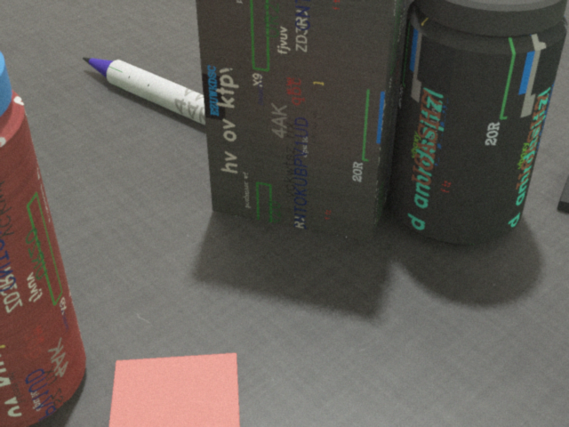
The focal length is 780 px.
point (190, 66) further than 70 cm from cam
Nope.

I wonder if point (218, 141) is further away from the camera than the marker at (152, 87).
Nope.

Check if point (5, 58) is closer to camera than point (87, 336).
Nope.

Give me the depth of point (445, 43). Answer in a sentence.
The camera is 33.6 cm from point (445, 43).

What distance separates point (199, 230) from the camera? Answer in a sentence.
The camera is 41.5 cm from point (199, 230).

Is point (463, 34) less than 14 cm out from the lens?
Nope.

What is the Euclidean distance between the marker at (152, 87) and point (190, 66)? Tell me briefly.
Looks like 5.9 cm.

